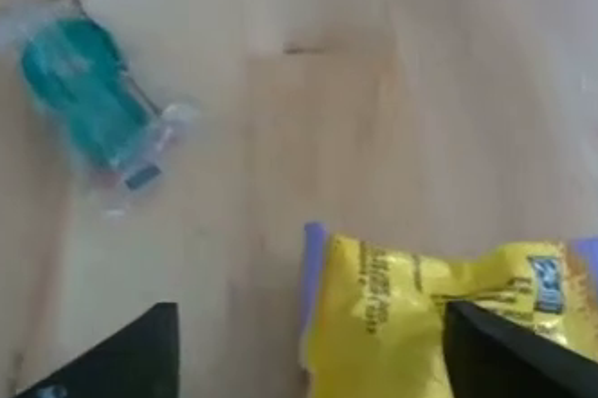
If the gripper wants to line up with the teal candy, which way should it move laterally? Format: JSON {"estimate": "left"}
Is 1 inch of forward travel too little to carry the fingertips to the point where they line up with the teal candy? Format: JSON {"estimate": true}
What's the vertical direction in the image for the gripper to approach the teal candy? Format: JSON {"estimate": "up"}
